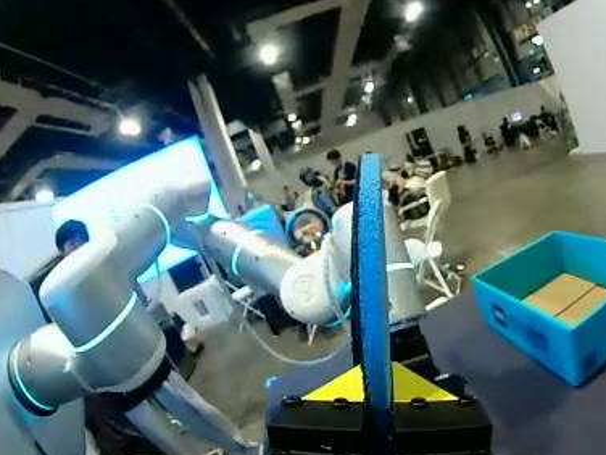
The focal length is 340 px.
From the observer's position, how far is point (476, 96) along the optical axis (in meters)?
6.074

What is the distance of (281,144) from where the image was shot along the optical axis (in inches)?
269.35

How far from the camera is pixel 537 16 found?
4463mm

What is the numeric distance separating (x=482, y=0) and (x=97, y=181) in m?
7.480

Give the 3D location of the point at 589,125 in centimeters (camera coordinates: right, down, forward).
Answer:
(488.3, -193.5, 419.8)

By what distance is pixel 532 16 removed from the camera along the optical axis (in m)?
4.558

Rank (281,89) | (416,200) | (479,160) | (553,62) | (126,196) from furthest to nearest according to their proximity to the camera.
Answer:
(281,89) → (479,160) → (553,62) → (416,200) → (126,196)

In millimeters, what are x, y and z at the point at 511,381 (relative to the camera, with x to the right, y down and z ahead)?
(397, 309, 526)

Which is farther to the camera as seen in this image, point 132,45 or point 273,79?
point 273,79

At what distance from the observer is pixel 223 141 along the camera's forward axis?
6080 millimetres

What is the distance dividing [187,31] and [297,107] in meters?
2.836

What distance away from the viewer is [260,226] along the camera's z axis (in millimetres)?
3328

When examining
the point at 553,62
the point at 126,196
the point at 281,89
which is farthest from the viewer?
the point at 281,89

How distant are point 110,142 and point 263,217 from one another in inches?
165.37

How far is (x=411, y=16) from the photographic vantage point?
5.771 metres

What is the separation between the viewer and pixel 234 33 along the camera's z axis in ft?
17.065

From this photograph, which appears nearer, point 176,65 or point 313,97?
point 176,65

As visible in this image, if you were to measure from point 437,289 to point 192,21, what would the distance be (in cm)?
530.1

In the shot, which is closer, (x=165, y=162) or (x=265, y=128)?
(x=165, y=162)

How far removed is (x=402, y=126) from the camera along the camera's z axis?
250.33 inches

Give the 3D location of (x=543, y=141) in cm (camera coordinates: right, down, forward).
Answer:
(483.6, -187.9, 553.5)

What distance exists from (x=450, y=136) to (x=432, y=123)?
45.9 centimetres

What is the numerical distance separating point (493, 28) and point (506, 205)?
4346mm
